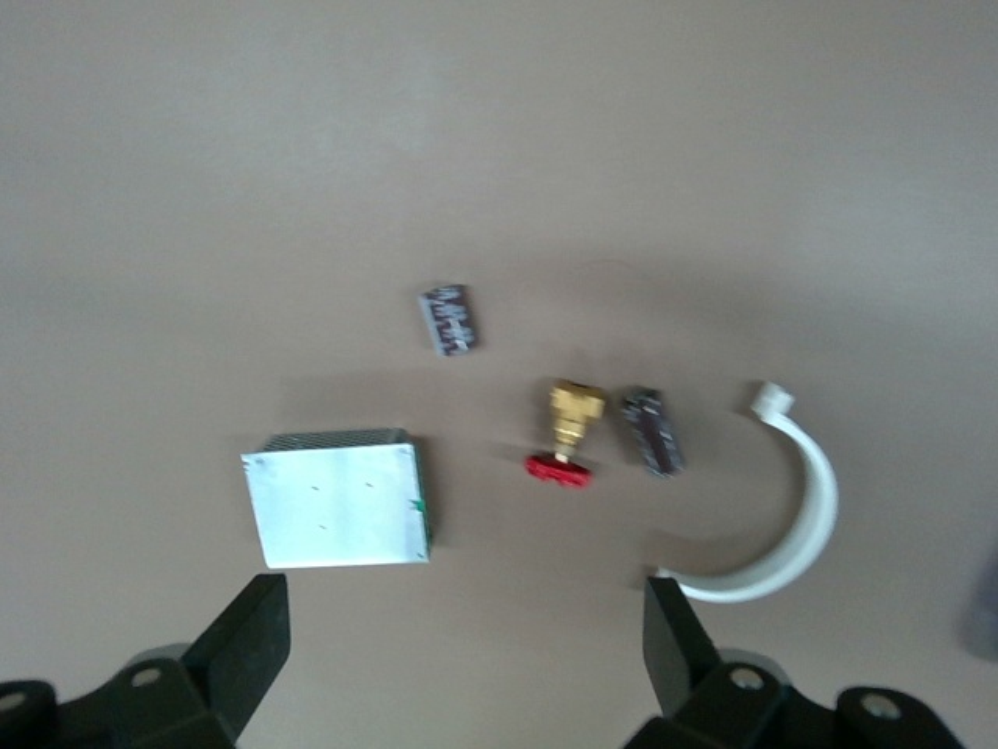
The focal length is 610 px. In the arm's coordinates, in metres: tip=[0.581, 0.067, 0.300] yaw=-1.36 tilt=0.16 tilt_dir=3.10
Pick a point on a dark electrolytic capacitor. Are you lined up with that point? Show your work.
Dark electrolytic capacitor: pixel (643, 406)
Where the gripper would land: (505, 367)
Gap right in the picture ≈ 0.101 m
Gap up in the picture ≈ -0.027 m
Picture right, in the arm's axes = (cos(yaw), sin(yaw)) = (cos(-1.36), sin(-1.36)) = (0.209, -0.978)
Picture up, in the arm's axes = (-sin(yaw), cos(yaw)) = (0.978, 0.209)
Move = gap right * picture right + gap up * picture up = 0.101 * (0.209, -0.978) + (-0.027) * (0.978, 0.209) = (-0.005, -0.104) m
New position = tip + move = (0.581, 0.067) + (-0.005, -0.104) = (0.576, -0.037) m
Distance to move = sqrt((-0.005)^2 + (-0.104)^2) = 0.104 m
Lined up (within 0.02 m)? 0.104 >= 0.02, so no
